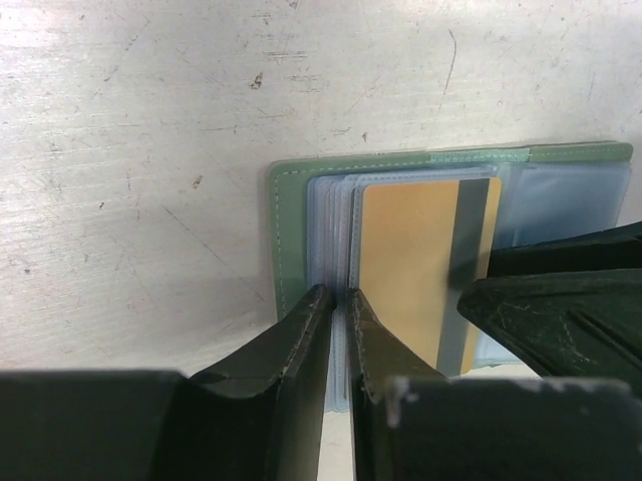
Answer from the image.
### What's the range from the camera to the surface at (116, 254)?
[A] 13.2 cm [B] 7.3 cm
A

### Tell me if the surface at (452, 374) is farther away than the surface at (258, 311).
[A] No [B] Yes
B

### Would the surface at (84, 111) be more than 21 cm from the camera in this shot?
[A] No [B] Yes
A

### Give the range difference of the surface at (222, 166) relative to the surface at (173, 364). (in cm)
-2.2 cm

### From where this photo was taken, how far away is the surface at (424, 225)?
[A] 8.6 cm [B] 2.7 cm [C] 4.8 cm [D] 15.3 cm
D

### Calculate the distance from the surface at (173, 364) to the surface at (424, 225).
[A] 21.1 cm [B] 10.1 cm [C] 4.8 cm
B

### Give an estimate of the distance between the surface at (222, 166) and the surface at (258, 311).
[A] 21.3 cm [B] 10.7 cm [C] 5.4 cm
C

